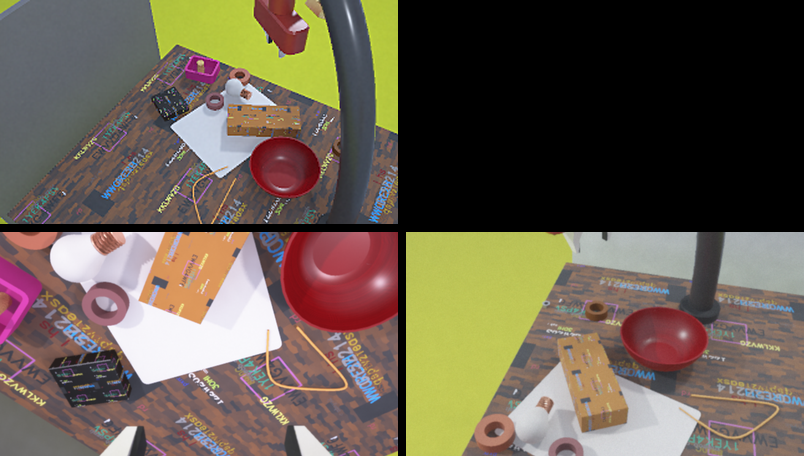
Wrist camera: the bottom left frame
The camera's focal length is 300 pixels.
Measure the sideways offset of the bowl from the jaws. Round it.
right: 0.18 m
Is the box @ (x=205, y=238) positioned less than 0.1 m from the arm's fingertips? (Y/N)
N
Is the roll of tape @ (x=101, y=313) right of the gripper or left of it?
left
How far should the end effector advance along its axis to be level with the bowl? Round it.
roughly 0.28 m
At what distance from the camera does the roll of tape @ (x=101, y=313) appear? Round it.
roughly 0.39 m
